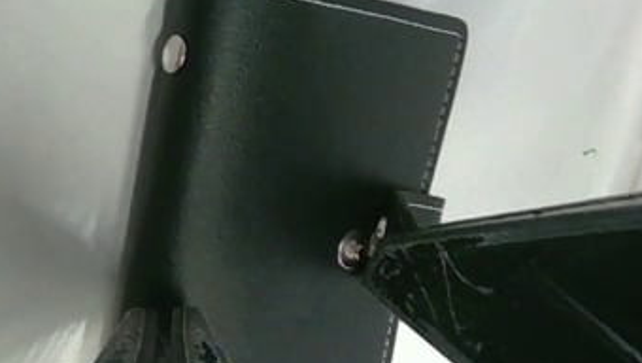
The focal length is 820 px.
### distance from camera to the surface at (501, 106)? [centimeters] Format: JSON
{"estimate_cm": 24.0}

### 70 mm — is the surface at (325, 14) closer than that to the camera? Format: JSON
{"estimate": false}

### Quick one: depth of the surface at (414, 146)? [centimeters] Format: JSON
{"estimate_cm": 18.4}

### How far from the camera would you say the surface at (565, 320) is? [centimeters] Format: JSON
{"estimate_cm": 15.0}

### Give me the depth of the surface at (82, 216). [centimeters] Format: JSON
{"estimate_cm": 14.5}

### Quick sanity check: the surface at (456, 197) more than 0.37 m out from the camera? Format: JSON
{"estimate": false}

